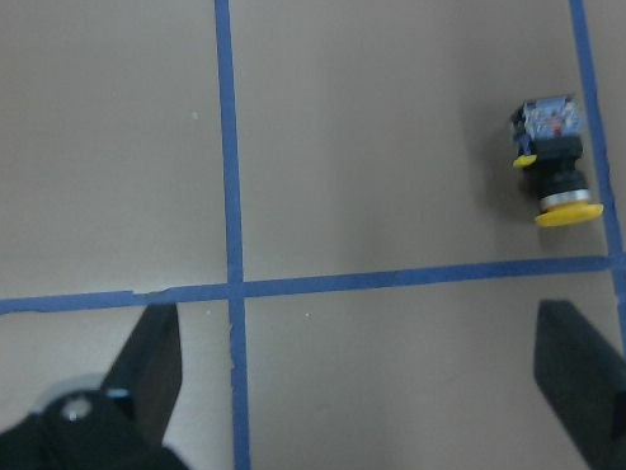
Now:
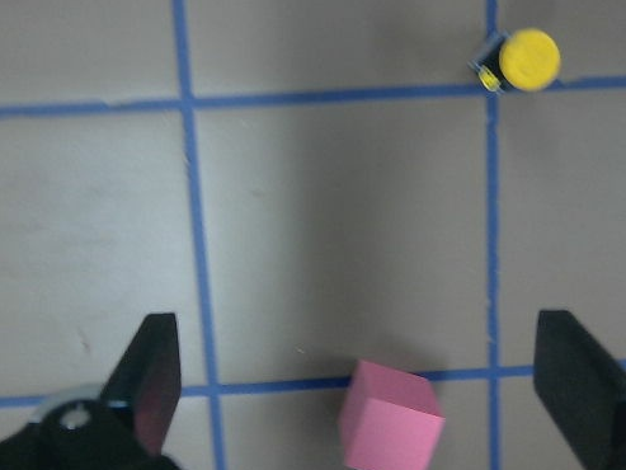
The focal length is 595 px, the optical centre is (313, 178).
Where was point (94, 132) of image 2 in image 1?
[118, 330]
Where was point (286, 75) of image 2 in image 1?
[356, 251]
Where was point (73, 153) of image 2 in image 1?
[88, 357]
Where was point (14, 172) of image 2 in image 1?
[11, 384]
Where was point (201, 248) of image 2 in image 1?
out of view
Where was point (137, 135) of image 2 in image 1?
hidden
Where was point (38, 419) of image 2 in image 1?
on the gripper
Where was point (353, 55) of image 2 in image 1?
[436, 225]
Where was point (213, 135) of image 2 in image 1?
[267, 329]
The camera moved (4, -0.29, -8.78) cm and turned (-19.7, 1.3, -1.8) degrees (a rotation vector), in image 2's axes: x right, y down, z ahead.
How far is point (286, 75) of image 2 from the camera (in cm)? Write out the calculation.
Same point in image 1: (356, 251)
Lens distortion: small
With the camera's turn undone = (356, 251) rotated by (19.7, -1.3, 1.8) degrees = (344, 45)
Shift in x = 344 - 286 = 58 px
Pixels from centre = 344 - 313 = 31 px
Depth = (focal length * move right - pixels from centre * move ahead) / shift = (595 * 4 - 31 * (-8.78)) / 58 = (2380 - (-272.18)) / 58 = 2652.18 / 58 = 45.7 cm
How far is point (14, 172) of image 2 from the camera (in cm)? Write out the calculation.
Same point in image 1: (11, 384)
Lens distortion: small
With the camera's turn undone = (11, 384) rotated by (19.7, -1.3, 1.8) degrees = (7, 164)
Shift in y = 164 - 172 = -8 px, too small to triangulate
Estimated depth: about 46.6 cm
